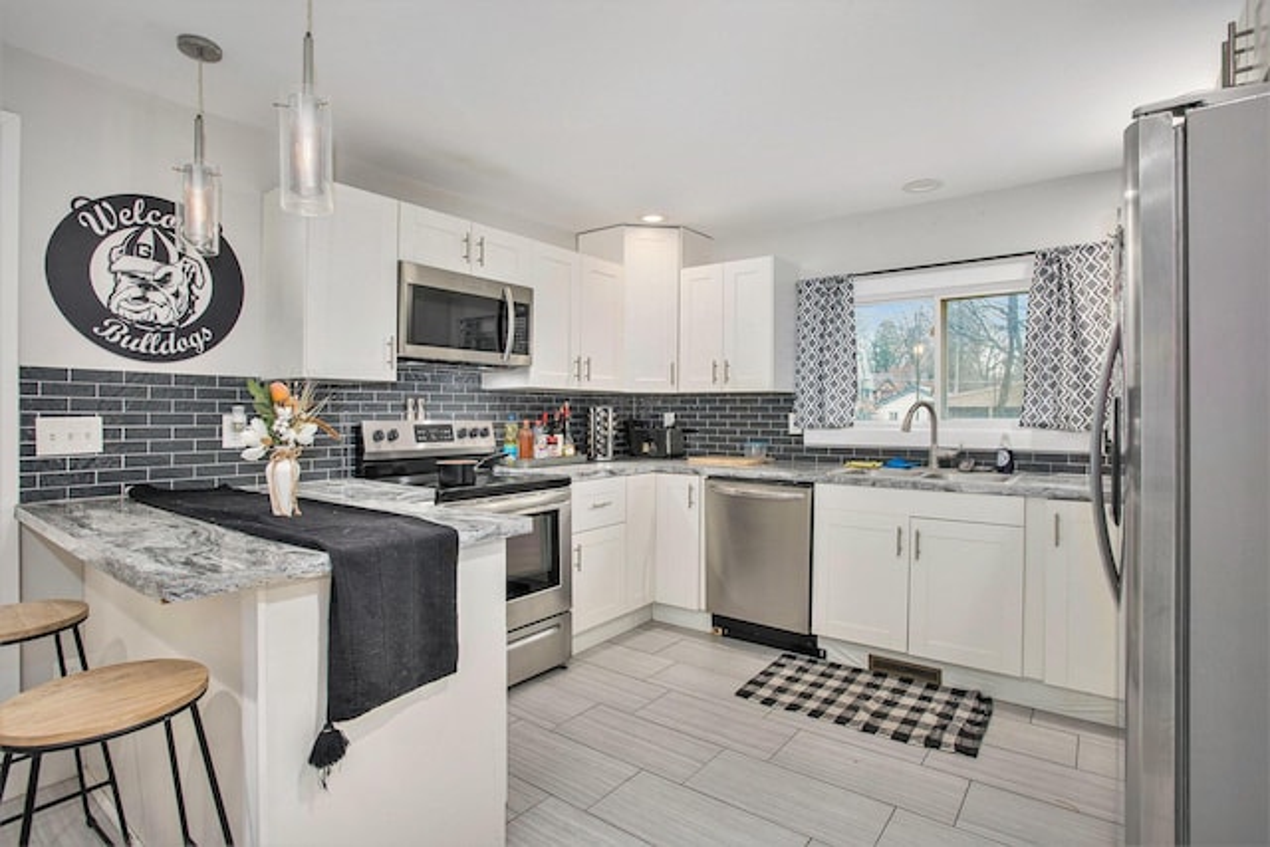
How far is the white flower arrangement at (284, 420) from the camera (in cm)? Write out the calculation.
Edge pixels: (240, 436), (339, 436)
Actual size ~ 25.9 cm
Size in the image = 339 - 240 = 99 px
Focal length ~ 670 px
Depth = focal length * actual size / size in the image = 670 * 25.9 / 99 = 175.3 cm
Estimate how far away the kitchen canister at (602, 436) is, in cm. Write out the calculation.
Edge pixels: (602, 405), (601, 461)
Actual size ~ 35.1 cm
Size in the image = sqrt((602 - 601)**2 + (461 - 405)**2) = 56 px
Depth = focal length * actual size / size in the image = 670 * 35.1 / 56 = 419.9 cm
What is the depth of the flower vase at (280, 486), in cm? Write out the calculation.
Edge pixels: (282, 447), (282, 516)
Actual size ~ 18.7 cm
Size in the image = 516 - 447 = 69 px
Depth = focal length * actual size / size in the image = 670 * 18.7 / 69 = 181.6 cm
